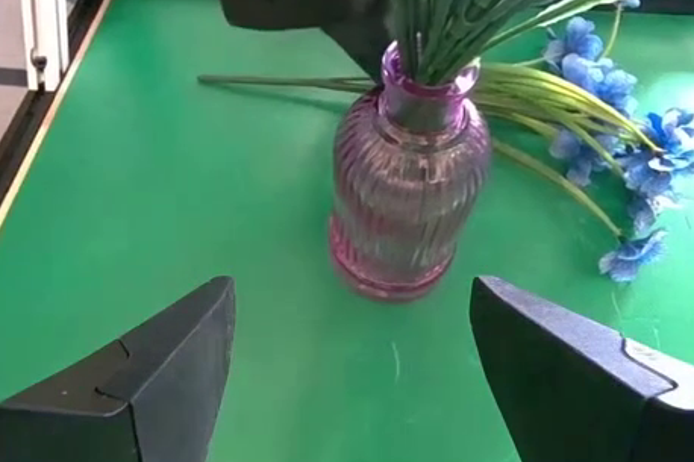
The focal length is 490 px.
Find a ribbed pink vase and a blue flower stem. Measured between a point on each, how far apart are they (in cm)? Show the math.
Ribbed pink vase: pixel (414, 134), depth ~ 17.1 cm
Blue flower stem: pixel (579, 193), depth ~ 26.7 cm
Offset across the image ~ 11.0 cm
Depth offset = 26.7 - 17.1 = 9.6 cm
Distance = sqrt(offset across the image**2 + depth offset**2) = sqrt(11.0**2 + 9.6**2) = 14.6 cm
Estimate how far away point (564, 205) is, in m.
0.28
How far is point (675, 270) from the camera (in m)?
0.26
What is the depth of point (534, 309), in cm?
8.6
